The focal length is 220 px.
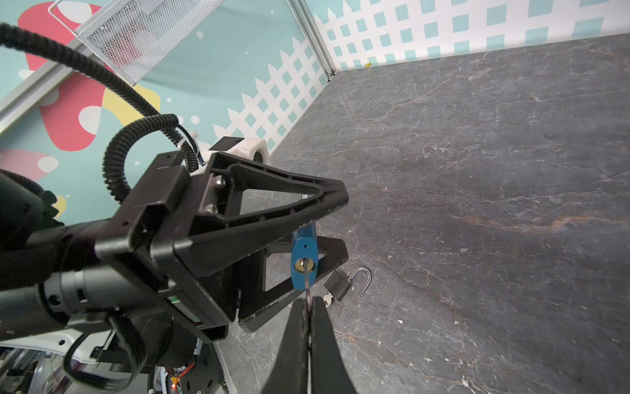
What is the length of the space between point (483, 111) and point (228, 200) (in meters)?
0.42

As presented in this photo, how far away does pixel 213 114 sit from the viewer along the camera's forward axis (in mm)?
613

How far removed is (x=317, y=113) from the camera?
0.65 meters

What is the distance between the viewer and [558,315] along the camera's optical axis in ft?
0.67

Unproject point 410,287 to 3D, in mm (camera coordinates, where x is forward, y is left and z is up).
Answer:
(279, -128, -117)

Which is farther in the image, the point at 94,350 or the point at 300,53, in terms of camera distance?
the point at 300,53

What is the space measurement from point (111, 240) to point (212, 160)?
0.06 metres

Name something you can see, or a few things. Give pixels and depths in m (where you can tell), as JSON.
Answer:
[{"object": "key", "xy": [308, 285]}, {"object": "black padlock", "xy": [337, 285], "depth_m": 0.321}]

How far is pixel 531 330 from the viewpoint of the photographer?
20.7cm

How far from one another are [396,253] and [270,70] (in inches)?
24.21

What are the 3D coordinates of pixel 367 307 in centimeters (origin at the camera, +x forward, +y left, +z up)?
(29.3, -7.6, -14.8)

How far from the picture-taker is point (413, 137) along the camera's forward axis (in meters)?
0.41

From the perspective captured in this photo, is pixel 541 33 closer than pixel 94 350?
No

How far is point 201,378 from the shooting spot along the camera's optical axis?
357 mm

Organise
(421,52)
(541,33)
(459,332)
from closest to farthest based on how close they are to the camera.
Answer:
(459,332) → (541,33) → (421,52)

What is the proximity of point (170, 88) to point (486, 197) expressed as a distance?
67.0 centimetres

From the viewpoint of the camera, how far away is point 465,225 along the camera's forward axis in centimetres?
28.4

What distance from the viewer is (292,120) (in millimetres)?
776
